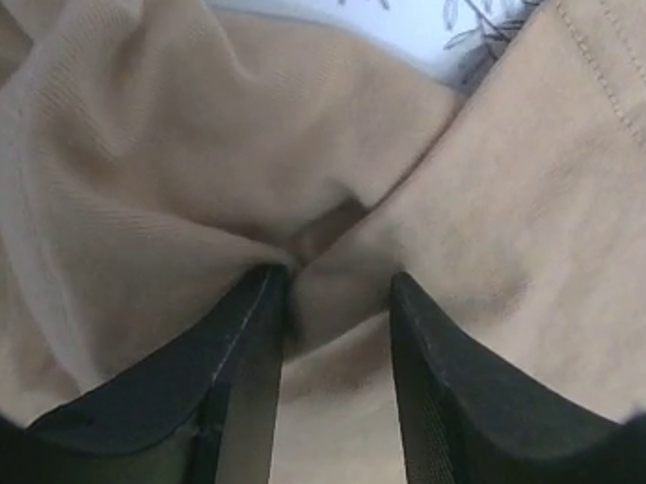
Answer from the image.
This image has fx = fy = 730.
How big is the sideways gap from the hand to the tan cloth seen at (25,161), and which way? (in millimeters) left by 52 mm
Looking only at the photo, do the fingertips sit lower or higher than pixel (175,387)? higher
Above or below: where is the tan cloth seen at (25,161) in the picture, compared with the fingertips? above
